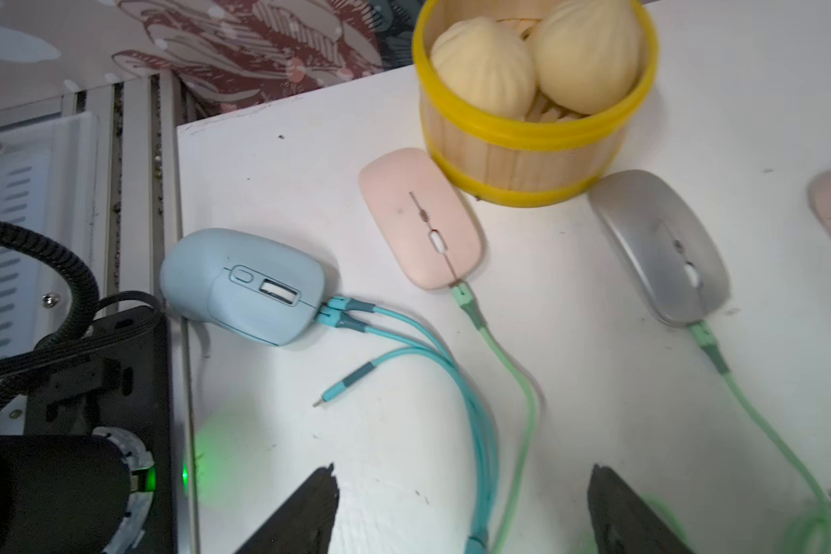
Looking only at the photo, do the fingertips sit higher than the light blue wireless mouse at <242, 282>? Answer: No.
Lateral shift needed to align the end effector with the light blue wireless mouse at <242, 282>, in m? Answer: Left 0.136 m.
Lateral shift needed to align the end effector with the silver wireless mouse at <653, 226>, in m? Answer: Right 0.124 m.
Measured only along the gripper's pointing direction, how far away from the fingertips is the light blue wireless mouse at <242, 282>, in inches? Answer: 4.8 in.
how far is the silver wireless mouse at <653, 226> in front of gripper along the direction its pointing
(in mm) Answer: 157 mm.
